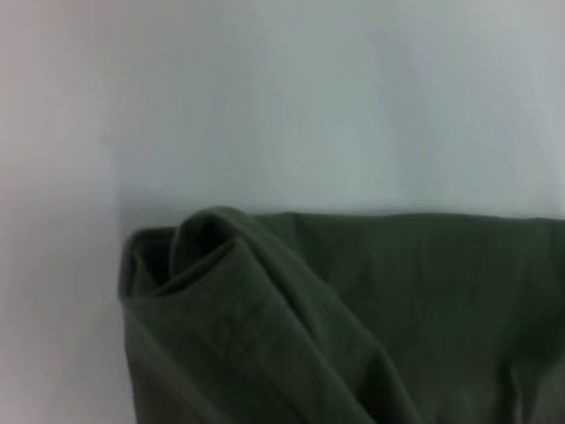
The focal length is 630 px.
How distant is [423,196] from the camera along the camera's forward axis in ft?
1.230

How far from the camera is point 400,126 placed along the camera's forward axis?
378 millimetres

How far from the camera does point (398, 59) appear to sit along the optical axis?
394 mm

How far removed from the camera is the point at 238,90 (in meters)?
0.308

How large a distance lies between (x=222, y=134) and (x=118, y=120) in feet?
0.166

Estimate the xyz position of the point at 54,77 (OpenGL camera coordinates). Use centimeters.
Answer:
(-8.9, 5.3, -25.3)

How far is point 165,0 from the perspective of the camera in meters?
0.294

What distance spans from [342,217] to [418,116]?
3.90 inches

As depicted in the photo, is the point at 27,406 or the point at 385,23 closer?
the point at 27,406

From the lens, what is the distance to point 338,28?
36.5 cm

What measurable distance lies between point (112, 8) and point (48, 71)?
0.044 metres

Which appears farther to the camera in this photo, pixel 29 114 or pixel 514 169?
pixel 514 169

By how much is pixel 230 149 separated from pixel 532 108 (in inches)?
11.29

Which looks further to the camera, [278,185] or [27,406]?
[278,185]

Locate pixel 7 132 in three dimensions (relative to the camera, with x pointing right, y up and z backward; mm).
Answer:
(-100, 29, -237)

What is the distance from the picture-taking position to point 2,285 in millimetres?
223

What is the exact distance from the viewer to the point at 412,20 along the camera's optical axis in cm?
41.3

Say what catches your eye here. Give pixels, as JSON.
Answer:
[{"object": "shirt", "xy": [309, 337]}]
